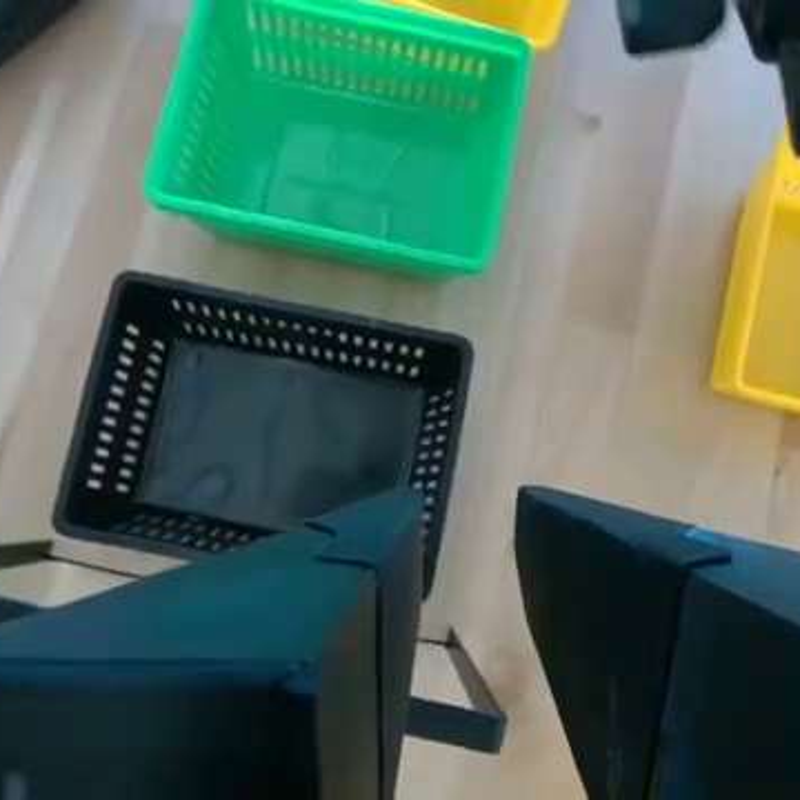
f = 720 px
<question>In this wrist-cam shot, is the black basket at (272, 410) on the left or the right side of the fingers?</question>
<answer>left</answer>
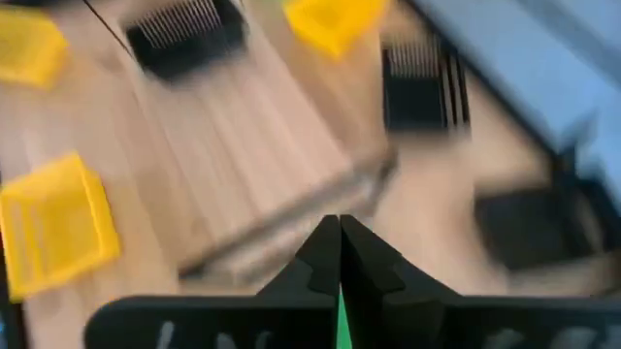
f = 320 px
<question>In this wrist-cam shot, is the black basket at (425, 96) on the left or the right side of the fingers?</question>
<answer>right</answer>
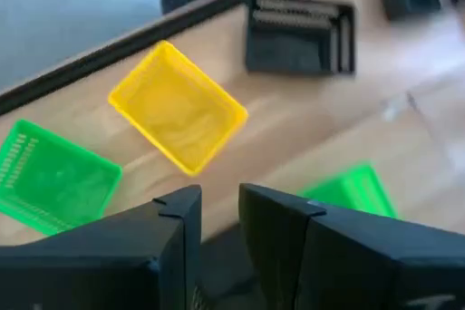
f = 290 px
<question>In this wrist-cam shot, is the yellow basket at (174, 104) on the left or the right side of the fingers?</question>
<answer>left</answer>
